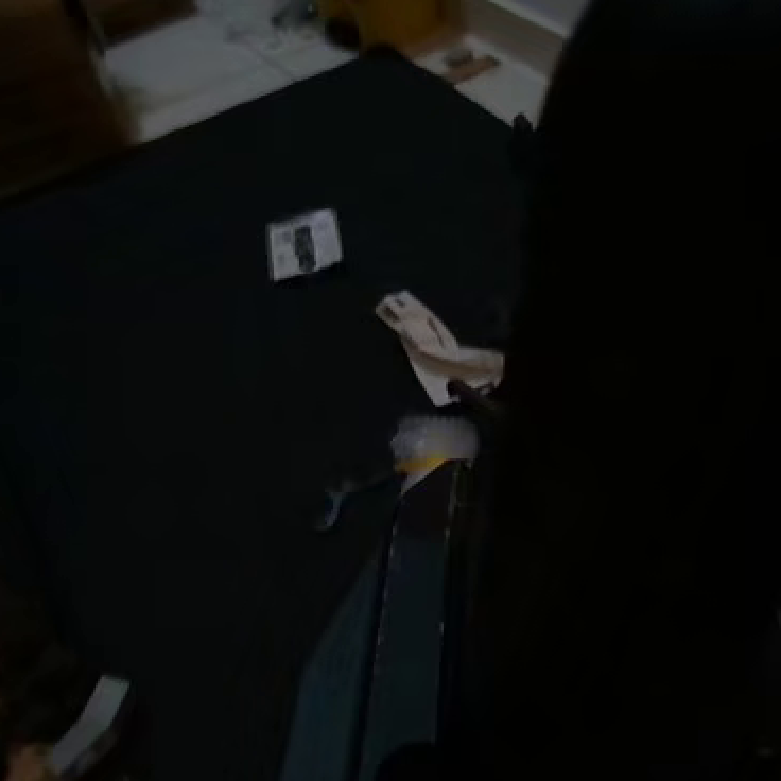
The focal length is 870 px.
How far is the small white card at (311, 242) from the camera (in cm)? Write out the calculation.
Actual size ≈ 10.0 cm
Opposite edges: (268, 253), (338, 236)
Size in pixels = √((338 − 268)² + (253 − 236)²) = 72 px
Distance = focal length × actual size / size in pixels = 870 × 10.0 / 72 = 120.8 cm
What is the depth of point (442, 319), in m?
1.10
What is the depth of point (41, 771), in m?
0.74
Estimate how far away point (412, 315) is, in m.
1.06
